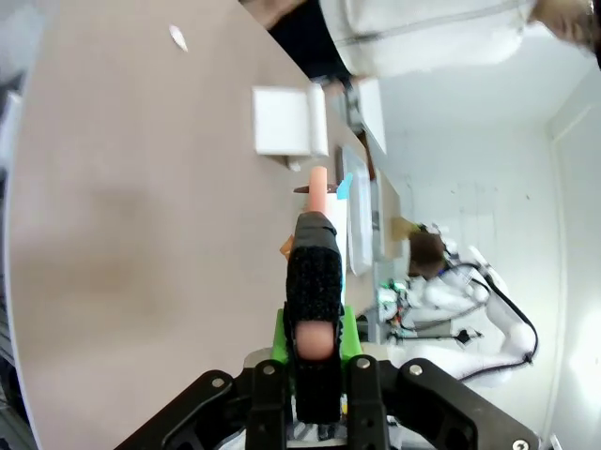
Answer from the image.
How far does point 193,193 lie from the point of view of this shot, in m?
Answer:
~0.361 m
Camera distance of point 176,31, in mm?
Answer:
~319 mm
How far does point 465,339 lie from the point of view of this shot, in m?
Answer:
~2.518 m
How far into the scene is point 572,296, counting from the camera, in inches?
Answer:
~117.8 in
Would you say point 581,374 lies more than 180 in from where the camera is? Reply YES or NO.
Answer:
NO
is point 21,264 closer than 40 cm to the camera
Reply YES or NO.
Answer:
YES
